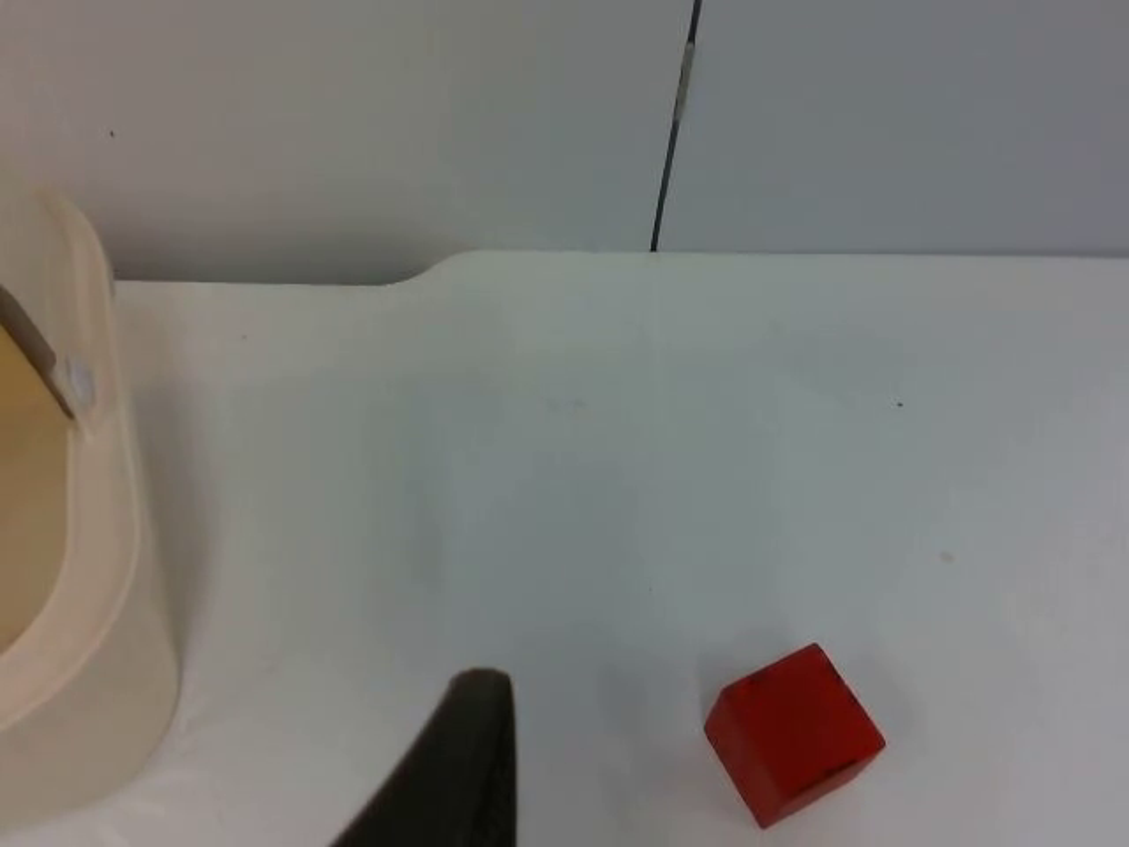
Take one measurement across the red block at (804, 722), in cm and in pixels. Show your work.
Actual size ≈ 6.6 cm
Edge pixels: (726, 769), (853, 693)
Apparent size = √((853 − 726)² + (769 − 693)²) = 148 px
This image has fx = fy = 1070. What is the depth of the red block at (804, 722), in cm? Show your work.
Depth = focal length × actual size ÷ apparent size = 1070 × 6.6 ÷ 148 = 47.7 cm
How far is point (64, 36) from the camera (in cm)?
52.0
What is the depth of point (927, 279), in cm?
66.0
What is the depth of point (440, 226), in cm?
63.9
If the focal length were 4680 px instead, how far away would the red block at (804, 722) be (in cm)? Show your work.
Depth = focal length × actual size ÷ apparent size = 4680 × 6.6 ÷ 148 = 208.7 cm
